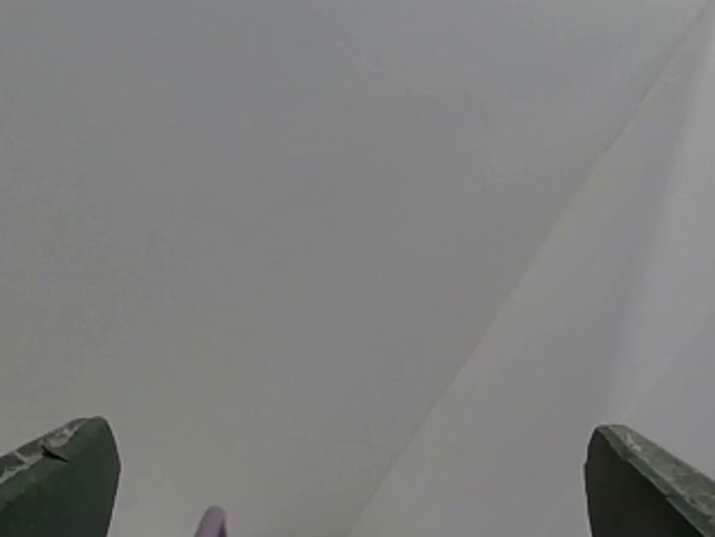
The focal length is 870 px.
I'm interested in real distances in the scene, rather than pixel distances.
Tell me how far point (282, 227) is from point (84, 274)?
20.5 cm

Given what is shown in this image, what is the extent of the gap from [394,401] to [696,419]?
38.5cm

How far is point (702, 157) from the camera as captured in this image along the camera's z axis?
0.996 metres

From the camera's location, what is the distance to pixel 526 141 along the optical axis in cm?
102.2

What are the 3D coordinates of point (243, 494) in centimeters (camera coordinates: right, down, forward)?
(-14.4, 28.4, 107.2)

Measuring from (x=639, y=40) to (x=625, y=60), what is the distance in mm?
27

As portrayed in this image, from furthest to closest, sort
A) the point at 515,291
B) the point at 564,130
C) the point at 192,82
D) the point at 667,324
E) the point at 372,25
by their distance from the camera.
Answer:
the point at 515,291 > the point at 564,130 > the point at 667,324 > the point at 372,25 > the point at 192,82

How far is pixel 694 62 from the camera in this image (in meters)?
1.044

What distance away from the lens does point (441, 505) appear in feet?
3.670

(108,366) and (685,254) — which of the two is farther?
(685,254)

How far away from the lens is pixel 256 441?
1040 mm

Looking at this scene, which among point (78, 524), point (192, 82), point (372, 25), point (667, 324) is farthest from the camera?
point (667, 324)

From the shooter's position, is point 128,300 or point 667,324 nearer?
point 128,300

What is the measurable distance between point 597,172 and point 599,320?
19.4 centimetres

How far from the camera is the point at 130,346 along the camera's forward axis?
0.888 m

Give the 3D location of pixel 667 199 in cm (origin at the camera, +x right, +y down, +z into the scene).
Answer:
(36.4, -8.0, 101.3)

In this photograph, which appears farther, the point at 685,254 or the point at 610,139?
the point at 610,139

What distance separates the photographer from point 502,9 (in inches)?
36.08

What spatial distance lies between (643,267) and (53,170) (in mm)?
652

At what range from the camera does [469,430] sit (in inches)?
44.15

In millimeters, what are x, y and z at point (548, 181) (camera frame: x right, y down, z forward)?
(237, -106, 1073)

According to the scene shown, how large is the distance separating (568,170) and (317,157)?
35.7cm

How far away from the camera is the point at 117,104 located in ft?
2.506
